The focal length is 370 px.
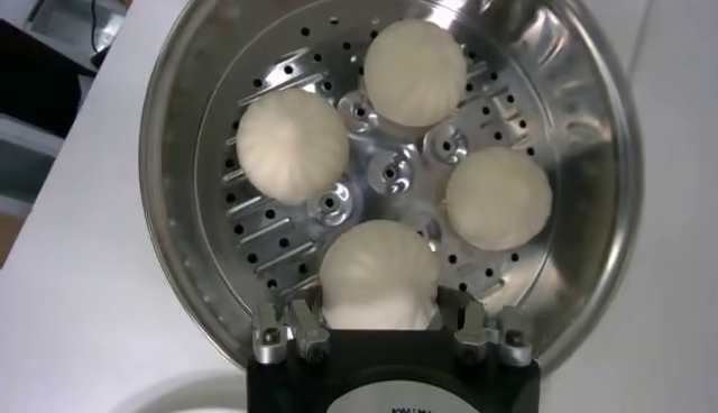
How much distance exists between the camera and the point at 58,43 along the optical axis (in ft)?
2.869

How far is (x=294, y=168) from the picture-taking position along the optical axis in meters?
0.242

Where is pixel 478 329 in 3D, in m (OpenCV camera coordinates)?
(0.049, 0.051, 0.155)

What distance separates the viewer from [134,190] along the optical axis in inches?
15.41

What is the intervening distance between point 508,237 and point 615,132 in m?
0.095

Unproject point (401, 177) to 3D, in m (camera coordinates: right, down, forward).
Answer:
(0.029, -0.023, 0.284)

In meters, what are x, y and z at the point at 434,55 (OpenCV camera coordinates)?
(0.049, -0.105, 0.253)

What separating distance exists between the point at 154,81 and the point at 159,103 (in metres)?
0.012

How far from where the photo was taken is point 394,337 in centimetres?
15.1

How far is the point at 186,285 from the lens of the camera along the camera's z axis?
7.55 inches

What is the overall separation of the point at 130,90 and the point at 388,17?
297mm

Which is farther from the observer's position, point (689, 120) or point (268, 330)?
point (689, 120)

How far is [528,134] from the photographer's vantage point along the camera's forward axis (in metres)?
0.300

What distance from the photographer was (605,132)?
245mm

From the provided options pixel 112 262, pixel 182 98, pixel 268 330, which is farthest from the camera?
pixel 112 262

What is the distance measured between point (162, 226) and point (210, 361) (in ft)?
0.838

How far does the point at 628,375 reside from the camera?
423 mm

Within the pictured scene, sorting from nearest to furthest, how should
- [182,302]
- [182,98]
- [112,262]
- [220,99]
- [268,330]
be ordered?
1. [268,330]
2. [182,302]
3. [182,98]
4. [220,99]
5. [112,262]

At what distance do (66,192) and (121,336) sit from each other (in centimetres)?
16.1

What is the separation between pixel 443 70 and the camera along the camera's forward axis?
0.835 feet

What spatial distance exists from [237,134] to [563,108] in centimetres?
24.2

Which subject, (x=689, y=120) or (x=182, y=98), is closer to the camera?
(x=182, y=98)

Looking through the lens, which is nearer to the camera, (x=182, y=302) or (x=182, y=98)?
(x=182, y=302)
